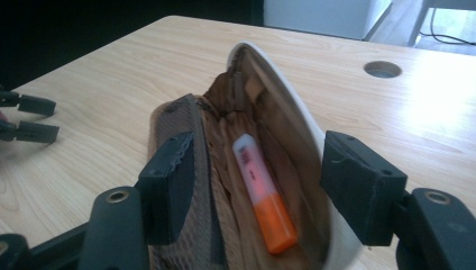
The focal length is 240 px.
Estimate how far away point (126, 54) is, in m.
0.509
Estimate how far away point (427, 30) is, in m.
1.687
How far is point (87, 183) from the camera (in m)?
0.264
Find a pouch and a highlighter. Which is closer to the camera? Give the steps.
Pouch: at (234, 113), depth ≈ 29.8 cm
Highlighter: at (278, 231), depth ≈ 18.0 cm
Comparison: 18.0 < 29.8
Closer to the camera: highlighter
